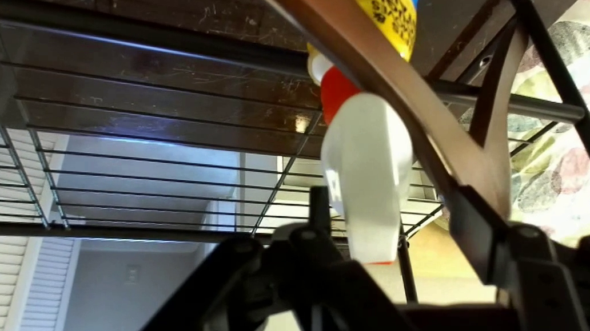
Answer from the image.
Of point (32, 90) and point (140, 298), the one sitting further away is point (140, 298).
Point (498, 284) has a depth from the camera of 12.0 centimeters.
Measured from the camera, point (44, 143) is 32.1 centimeters away.
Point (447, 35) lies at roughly 43.5 centimeters from the camera.
